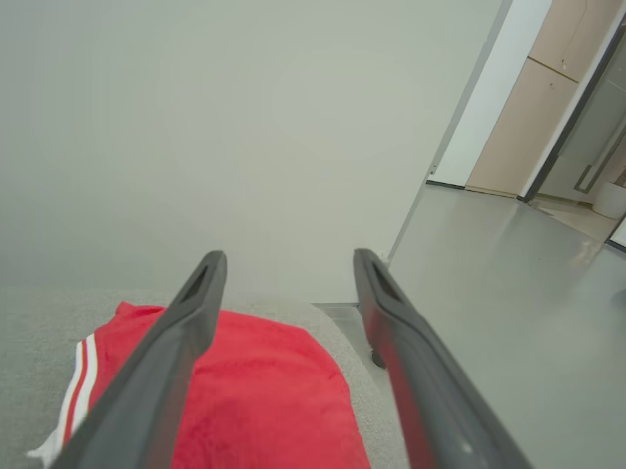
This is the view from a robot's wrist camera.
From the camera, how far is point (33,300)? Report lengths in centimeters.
Approximately 29.3cm.
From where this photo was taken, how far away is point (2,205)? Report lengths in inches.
Approximately 20.5in.
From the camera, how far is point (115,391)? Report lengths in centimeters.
Approximately 5.7cm.
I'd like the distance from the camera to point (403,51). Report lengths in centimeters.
Approximately 67.1cm.
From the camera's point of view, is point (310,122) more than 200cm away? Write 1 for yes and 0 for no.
0
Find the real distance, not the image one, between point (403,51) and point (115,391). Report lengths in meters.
Approximately 0.767m.
